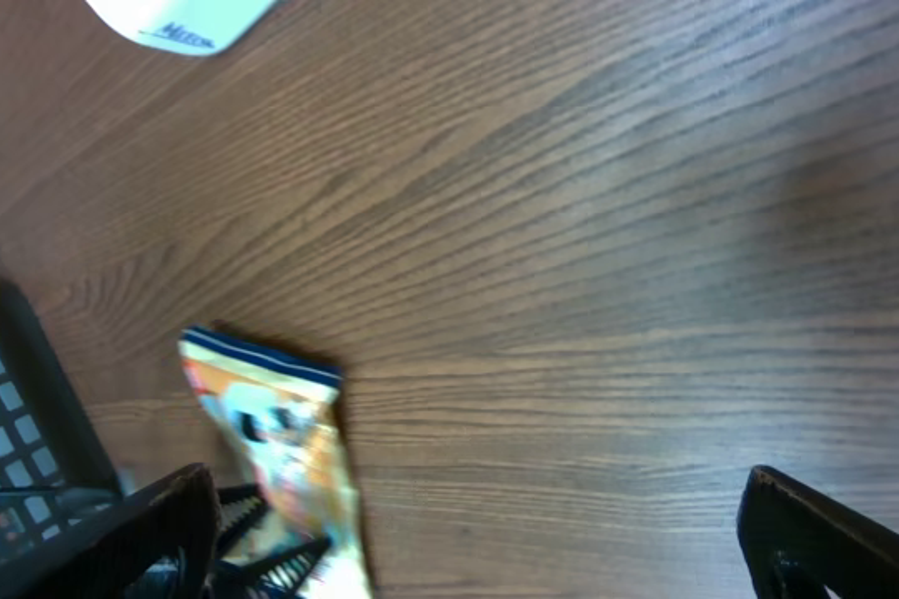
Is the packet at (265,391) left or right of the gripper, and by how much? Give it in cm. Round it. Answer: For the packet at (265,391): 15 cm to the left.
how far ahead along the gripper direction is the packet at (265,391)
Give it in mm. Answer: About 239 mm along the axis.
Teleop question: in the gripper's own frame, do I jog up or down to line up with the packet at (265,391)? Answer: For pointing at the packet at (265,391), the required vertical shift in the end effector's frame is down.
